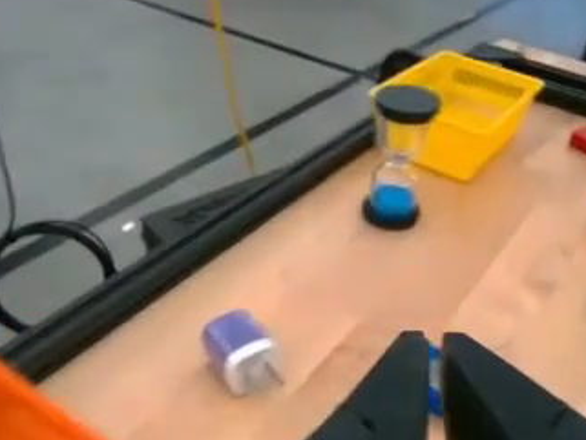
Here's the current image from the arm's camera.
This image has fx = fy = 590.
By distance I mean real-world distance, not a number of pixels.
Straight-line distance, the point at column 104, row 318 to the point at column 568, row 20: 393cm.
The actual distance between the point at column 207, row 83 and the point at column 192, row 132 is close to 46cm.
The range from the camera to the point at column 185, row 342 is 35cm.
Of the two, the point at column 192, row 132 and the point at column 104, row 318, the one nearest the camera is the point at column 104, row 318.
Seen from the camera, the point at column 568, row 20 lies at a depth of 357cm.
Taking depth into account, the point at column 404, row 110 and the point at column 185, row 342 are 20cm apart.
